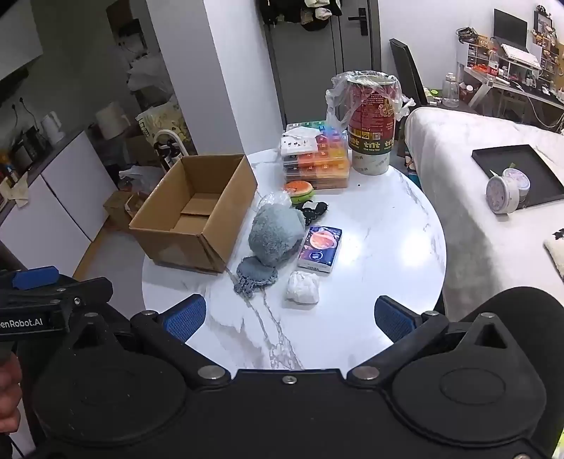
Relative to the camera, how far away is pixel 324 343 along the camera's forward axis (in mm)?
321

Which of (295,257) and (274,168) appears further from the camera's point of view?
(274,168)

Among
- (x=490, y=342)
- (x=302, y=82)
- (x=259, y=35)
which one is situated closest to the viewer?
(x=490, y=342)

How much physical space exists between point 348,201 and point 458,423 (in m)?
0.48

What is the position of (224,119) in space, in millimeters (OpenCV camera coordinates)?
(-290, -511, 1083)

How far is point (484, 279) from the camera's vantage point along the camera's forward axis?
633 millimetres

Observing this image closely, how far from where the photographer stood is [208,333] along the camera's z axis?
1.151 ft

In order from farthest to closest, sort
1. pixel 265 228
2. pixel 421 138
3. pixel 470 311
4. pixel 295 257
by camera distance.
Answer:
pixel 421 138
pixel 470 311
pixel 295 257
pixel 265 228

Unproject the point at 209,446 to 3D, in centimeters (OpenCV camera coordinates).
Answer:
(-1.4, 3.8, 3.4)

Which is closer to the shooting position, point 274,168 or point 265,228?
point 265,228

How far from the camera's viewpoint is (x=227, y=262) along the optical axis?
0.42 metres

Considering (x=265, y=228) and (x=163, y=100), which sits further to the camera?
(x=163, y=100)

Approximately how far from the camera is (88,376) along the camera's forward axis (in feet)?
0.14

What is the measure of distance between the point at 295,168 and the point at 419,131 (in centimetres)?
103.4

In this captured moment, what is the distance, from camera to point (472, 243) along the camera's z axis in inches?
28.37

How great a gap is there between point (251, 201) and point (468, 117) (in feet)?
4.64

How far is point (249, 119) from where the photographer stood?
1.26 meters

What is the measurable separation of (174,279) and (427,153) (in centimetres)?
119.7

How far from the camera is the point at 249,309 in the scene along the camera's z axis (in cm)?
37.1

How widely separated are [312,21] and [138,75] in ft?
3.60

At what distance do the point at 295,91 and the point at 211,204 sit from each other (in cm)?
165.7

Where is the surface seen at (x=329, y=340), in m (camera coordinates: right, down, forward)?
(0.053, 0.140, 0.322)

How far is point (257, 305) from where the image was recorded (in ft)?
1.23
